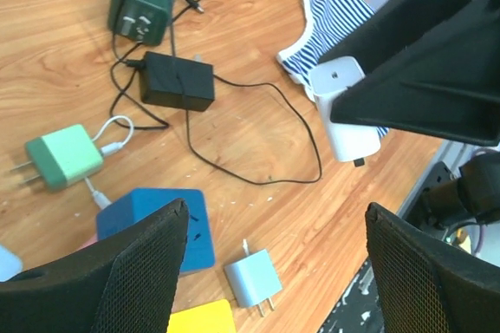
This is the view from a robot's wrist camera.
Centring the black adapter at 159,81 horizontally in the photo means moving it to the right.
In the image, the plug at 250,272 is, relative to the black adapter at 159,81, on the right.
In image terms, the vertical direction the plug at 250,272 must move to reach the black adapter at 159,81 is up.
